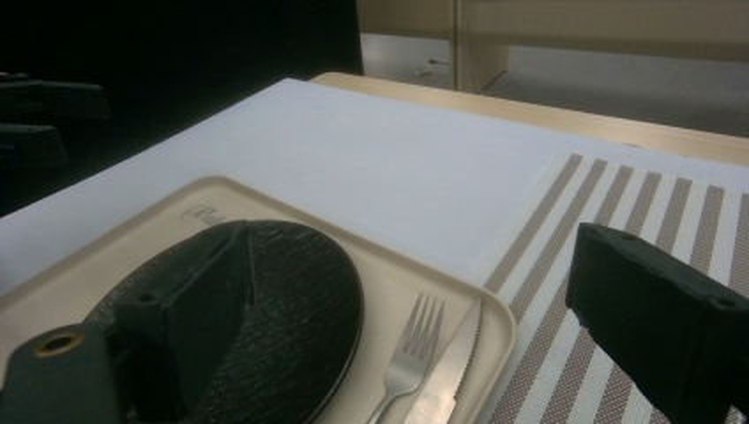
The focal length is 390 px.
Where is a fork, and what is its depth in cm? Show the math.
Pixel: (417, 343)
Edges: (392, 356), (424, 370)
Span in the image = sqrt((424 - 392)^2 + (370 - 356)^2) = 35 px
Real span ≈ 2.2 cm
Distance = focal length * real span / span in the image = 390 * 2.2 / 35 = 24.5 cm
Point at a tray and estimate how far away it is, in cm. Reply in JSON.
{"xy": [53, 301], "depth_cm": 32.6}
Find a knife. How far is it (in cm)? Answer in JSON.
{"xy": [438, 401], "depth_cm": 21.9}
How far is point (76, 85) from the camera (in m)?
0.306
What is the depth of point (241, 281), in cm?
8.7
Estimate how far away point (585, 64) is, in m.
1.985
